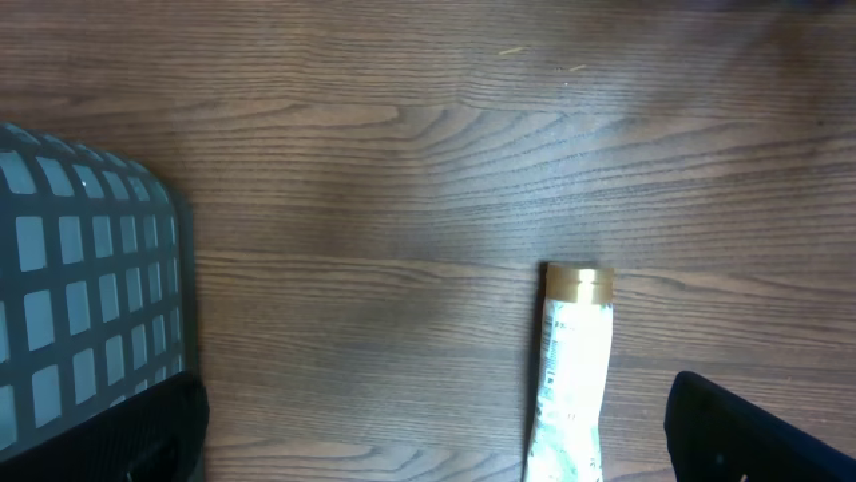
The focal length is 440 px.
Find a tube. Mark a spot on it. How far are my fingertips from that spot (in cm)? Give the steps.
Where the fingertips would meet: pixel (425, 396), depth ~ 9.5 cm
Tube: pixel (563, 459), depth ~ 32.4 cm
Ahead = object depth - fingertip depth = 32.4 - 9.5 = 22.9 cm
Right of the fingertips ~ 10.1 cm
Down from the fingertips ~ 12.9 cm
Straight-line distance = sqrt(ahead**2 + right**2 + down**2) = sqrt(22.9**2 + 10.1**2 + 12.9**2) = 28.2 cm
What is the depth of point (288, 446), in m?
0.382
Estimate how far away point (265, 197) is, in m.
0.364
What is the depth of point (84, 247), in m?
0.234
